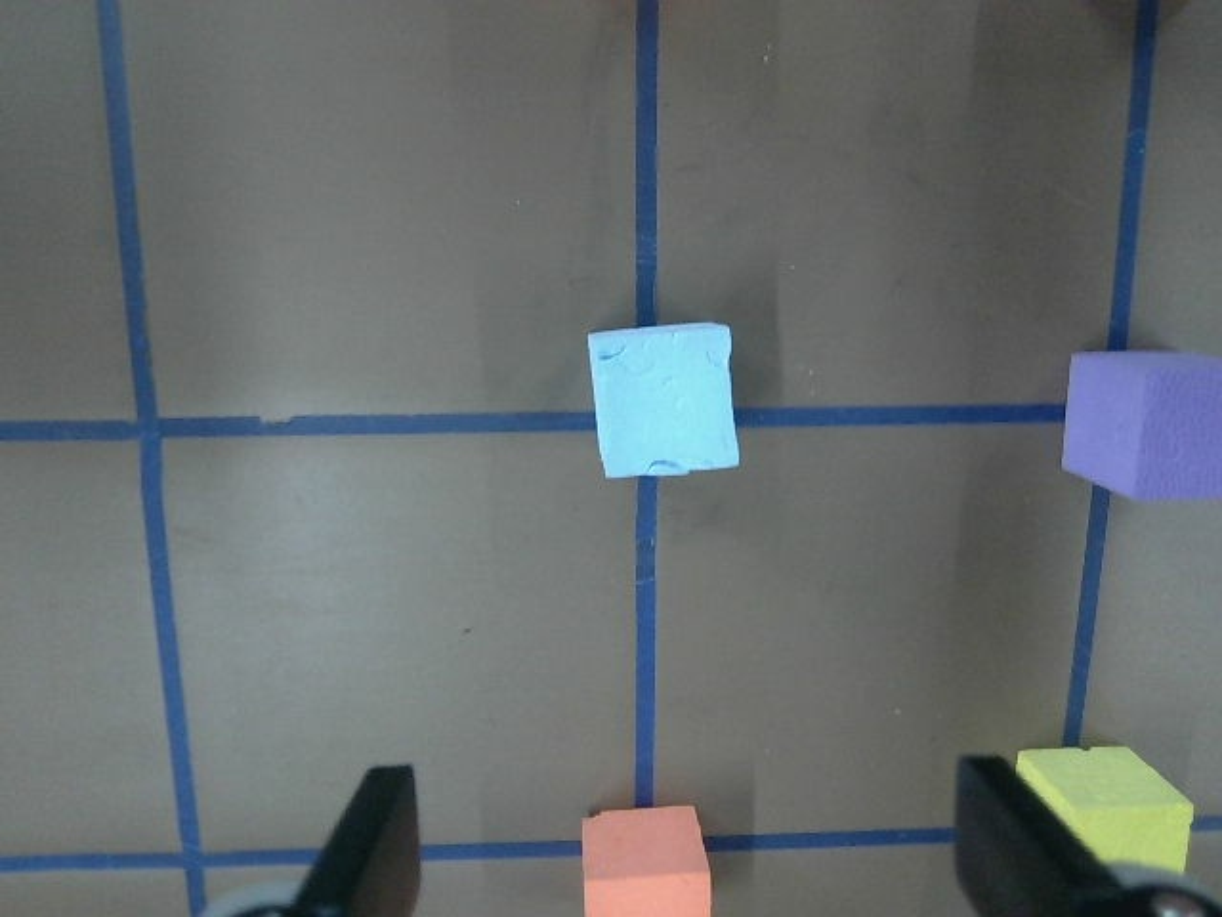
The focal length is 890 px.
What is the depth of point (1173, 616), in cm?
47.8
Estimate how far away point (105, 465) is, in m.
0.44
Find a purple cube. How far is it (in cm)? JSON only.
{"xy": [1142, 411], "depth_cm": 39.1}
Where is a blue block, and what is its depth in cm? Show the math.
Pixel: (663, 405)
Endpoints: (658, 328), (671, 475)
Size in pixels = sqrt((671 - 658)**2 + (475 - 328)**2) = 148 px
Actual size ~ 6.4 cm
Depth = focal length * actual size / size in pixels = 890 * 6.4 / 148 = 38.5 cm
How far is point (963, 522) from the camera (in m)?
0.46
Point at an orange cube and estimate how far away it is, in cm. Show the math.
Pixel: (642, 854)
Endpoints: (583, 861), (707, 861)
Size in pixels = 707 - 583 = 124 px
Actual size ~ 6.1 cm
Depth = focal length * actual size / size in pixels = 890 * 6.1 / 124 = 43.8 cm
